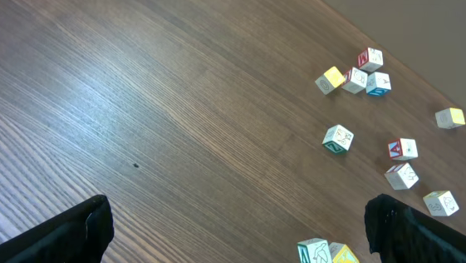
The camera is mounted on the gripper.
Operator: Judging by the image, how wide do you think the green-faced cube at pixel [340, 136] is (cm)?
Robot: The green-faced cube at pixel [340, 136]: about 3.9cm.
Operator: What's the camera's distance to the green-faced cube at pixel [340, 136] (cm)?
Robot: Close to 40.5cm.
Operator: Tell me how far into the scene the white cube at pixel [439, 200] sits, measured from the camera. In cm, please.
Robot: The camera is 41.7cm from the white cube at pixel [439, 200].
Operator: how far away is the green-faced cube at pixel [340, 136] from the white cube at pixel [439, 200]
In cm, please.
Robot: About 19.1cm.
